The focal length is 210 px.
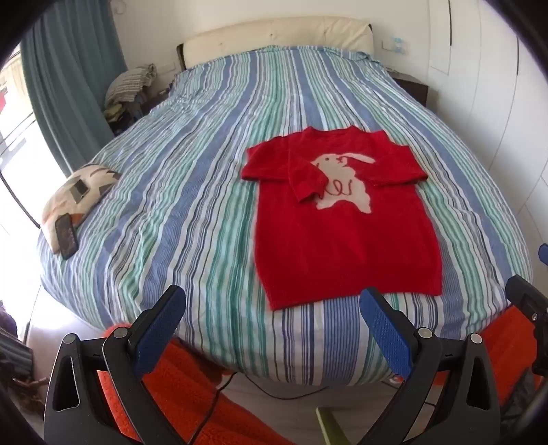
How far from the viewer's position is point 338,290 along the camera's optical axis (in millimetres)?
287

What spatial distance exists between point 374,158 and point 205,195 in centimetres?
41.6

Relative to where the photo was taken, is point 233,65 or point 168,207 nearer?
point 168,207

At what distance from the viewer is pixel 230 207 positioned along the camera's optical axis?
42.9 centimetres

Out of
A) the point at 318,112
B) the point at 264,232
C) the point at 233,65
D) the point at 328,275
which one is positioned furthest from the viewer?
the point at 233,65

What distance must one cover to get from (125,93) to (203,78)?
0.949 metres

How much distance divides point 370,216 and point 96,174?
0.898m

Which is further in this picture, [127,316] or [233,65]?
[233,65]

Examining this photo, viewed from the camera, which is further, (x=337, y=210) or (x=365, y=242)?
(x=337, y=210)

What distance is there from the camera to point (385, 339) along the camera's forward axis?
0.076m

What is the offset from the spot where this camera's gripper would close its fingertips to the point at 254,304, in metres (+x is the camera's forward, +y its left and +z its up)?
(0.175, 0.024, -0.081)

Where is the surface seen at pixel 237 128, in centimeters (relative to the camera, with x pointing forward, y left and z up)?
(66.9, 11.3, 34.1)

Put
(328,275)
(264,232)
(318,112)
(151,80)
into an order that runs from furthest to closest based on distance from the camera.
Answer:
(151,80) → (318,112) → (264,232) → (328,275)

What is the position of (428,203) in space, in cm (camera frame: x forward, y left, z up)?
(36.5, -34.2, 5.2)

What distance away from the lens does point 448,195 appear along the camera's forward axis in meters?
0.365

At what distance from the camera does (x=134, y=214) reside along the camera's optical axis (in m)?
0.473

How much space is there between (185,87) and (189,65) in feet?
1.132

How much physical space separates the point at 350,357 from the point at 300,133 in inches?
21.57

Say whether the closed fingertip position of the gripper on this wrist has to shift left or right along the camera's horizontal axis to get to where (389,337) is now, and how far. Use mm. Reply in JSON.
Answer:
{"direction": "right", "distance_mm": 52}

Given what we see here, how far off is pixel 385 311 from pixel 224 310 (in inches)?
10.72

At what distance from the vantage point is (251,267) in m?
0.342

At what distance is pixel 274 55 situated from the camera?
118.2 centimetres

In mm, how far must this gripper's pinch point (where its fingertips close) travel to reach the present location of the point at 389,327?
77

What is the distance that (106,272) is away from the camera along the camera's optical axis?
0.363 metres

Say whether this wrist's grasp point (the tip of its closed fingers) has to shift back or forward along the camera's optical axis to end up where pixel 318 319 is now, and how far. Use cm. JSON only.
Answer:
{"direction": "forward", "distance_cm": 14.7}

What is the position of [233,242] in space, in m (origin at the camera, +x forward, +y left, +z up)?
(0.374, 0.066, -0.027)

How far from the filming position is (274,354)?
27.7cm
